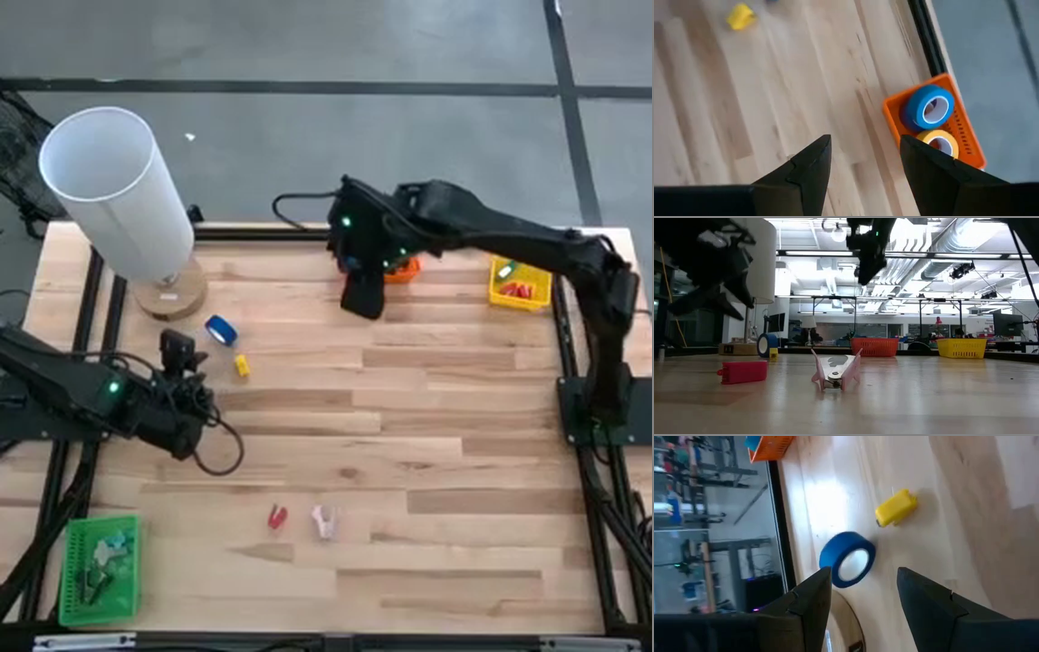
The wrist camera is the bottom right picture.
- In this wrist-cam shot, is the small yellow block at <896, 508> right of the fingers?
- yes
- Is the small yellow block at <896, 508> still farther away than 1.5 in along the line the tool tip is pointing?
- yes
